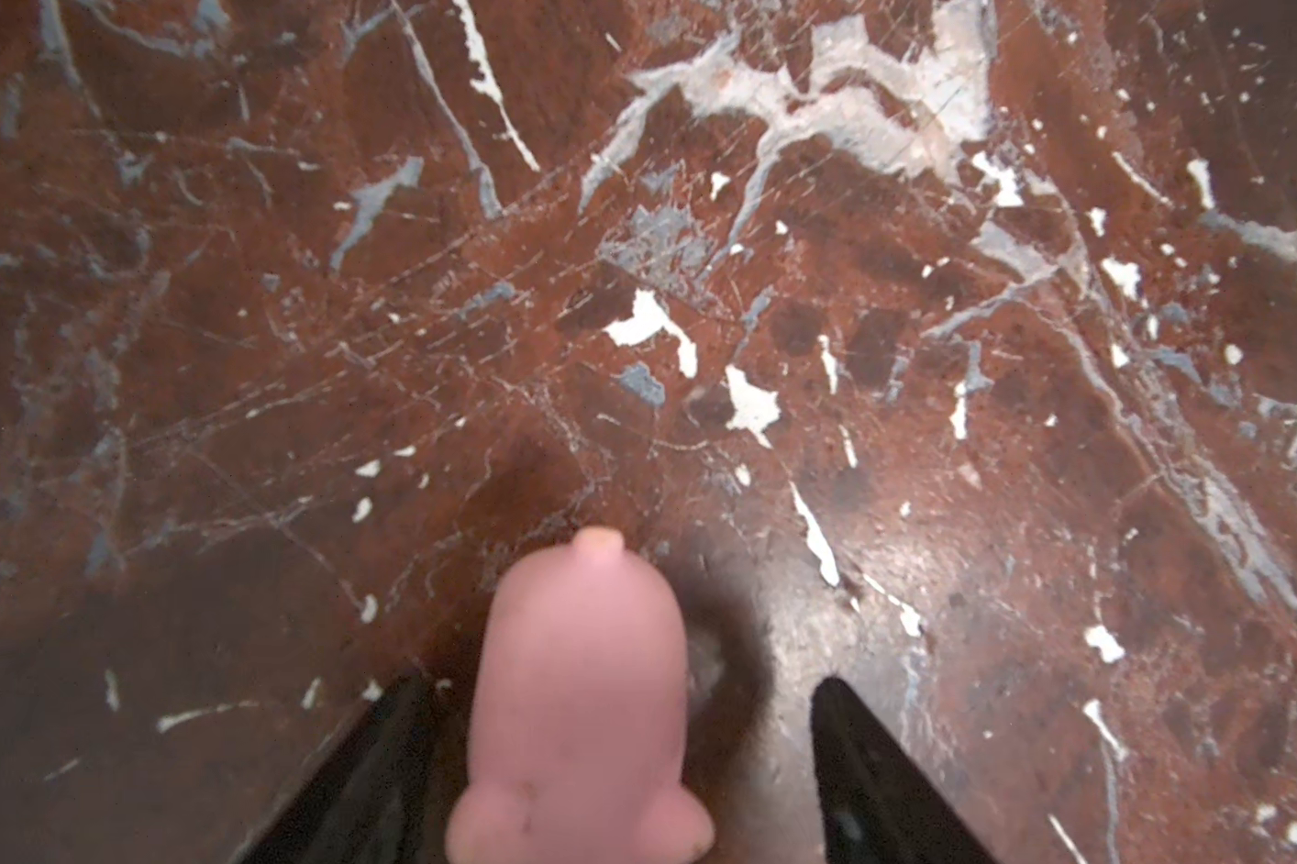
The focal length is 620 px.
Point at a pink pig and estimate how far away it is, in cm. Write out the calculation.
Location: (573, 812)
Opposite edges: (470, 731), (686, 698)
Span in the image = sqrt((686 - 470)^2 + (731 - 698)^2) = 219 px
Physical span: about 2.9 cm
Distance from the camera = focal length * physical span / span in the image = 620 * 2.9 / 219 = 8.2 cm
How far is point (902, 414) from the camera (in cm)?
11.5
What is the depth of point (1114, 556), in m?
0.120
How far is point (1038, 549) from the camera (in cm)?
11.8
